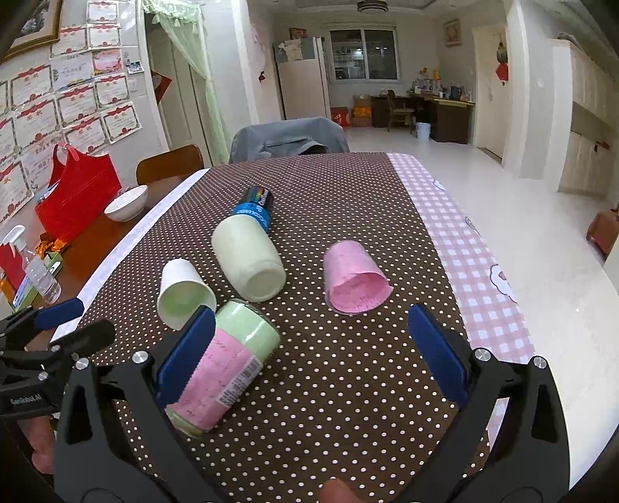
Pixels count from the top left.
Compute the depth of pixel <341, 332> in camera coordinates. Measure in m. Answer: Roughly 0.243 m from the viewpoint.
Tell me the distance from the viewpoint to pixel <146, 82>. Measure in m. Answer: Looks like 1.033 m.
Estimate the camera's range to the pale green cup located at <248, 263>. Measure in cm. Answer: The camera is 25.6 cm from the pale green cup located at <248, 263>.
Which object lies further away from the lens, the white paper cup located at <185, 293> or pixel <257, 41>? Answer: It would be pixel <257, 41>.
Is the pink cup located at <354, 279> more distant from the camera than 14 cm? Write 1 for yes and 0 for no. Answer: 1
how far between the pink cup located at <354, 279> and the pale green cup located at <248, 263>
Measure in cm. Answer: About 11.6 cm.
